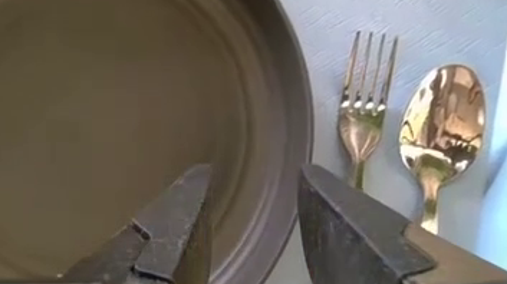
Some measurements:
Input: How far forward of the tool tip is the orange-handled fork, along the tool axis? Reply in plain English.
Output: 14.4 centimeters along the approach axis.
Input: does the gripper's pointing line pass within 5 centimeters of the orange-handled fork
Answer yes or no.
Output: No
Input: For the silver spoon, what's the left/right correction for the gripper? Reply in plain English.
Output: Estimate: 10.6 centimeters right.
Input: how far away is the silver spoon from the camera in this shot
Reply in plain English.
Output: About 23.8 centimeters.
